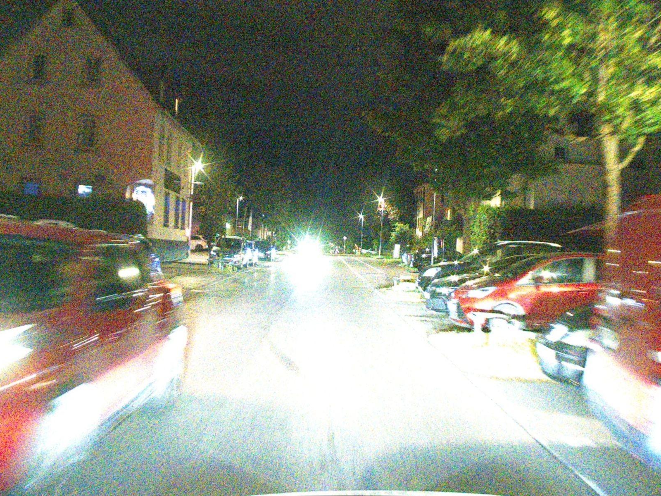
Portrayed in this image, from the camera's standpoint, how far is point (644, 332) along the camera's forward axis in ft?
13.3

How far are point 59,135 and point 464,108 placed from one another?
2761 centimetres

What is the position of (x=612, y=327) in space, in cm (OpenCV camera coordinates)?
(216, 58, 504)

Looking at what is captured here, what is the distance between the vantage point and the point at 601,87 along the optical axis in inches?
364

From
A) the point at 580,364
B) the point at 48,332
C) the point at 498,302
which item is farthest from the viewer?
the point at 498,302

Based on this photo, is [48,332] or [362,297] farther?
[362,297]

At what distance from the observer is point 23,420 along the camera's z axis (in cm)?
333

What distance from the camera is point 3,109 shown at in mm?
33554

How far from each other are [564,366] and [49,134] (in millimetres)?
32189

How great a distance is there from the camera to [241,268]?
34833 mm

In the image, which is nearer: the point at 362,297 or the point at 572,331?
the point at 572,331

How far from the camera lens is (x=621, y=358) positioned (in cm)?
460

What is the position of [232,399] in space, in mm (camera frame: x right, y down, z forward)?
(-971, 1438, 6676)

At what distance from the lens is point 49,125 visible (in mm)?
33582

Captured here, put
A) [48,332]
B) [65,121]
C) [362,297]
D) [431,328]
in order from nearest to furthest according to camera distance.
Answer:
1. [48,332]
2. [431,328]
3. [362,297]
4. [65,121]

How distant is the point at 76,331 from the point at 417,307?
13.5 metres

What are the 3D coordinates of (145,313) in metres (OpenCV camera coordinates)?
(-1.38, 0.47, 5.02)

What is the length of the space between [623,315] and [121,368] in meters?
3.40

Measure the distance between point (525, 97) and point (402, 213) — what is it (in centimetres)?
6462

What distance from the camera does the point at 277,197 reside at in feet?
192

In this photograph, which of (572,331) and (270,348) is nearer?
(572,331)

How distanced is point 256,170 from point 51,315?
57654 mm

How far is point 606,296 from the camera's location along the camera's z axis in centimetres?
517
